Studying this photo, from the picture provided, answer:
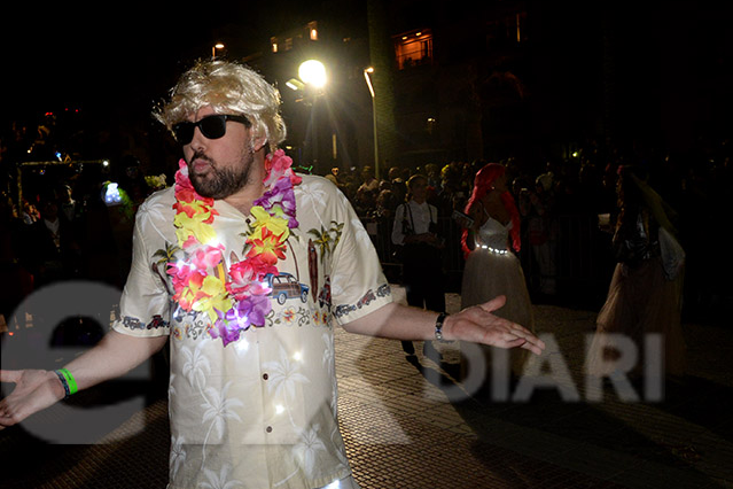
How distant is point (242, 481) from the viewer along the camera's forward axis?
7.08 ft

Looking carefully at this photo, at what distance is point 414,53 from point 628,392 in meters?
40.1

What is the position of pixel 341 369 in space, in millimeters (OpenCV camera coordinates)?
(-277, 1356, 7891)

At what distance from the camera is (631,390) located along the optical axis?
6.68 meters

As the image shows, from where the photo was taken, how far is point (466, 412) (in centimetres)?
622

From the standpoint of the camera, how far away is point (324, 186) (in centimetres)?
254

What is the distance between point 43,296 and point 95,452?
13.1 feet

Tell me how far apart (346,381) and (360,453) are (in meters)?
2.00

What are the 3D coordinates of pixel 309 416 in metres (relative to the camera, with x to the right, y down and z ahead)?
(-0.18, 0.54, 2.26)

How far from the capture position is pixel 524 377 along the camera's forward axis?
7.16 m

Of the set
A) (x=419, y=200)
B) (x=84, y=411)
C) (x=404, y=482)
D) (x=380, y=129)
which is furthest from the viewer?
(x=380, y=129)

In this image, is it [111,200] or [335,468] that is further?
[111,200]

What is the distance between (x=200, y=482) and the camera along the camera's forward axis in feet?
7.15

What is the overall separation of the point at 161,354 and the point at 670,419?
17.5 feet

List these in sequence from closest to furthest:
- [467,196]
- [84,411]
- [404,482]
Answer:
[404,482], [84,411], [467,196]

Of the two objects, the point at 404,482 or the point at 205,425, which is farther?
the point at 404,482

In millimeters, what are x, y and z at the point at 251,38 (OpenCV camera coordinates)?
(-8572, -15346, 54148)

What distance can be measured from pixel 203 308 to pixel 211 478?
0.52 m

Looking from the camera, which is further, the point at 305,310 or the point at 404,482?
the point at 404,482

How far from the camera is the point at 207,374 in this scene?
2236mm

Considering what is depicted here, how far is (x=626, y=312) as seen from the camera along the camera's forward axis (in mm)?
7284

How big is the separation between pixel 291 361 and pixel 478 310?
26.3 inches

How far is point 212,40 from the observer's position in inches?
2153
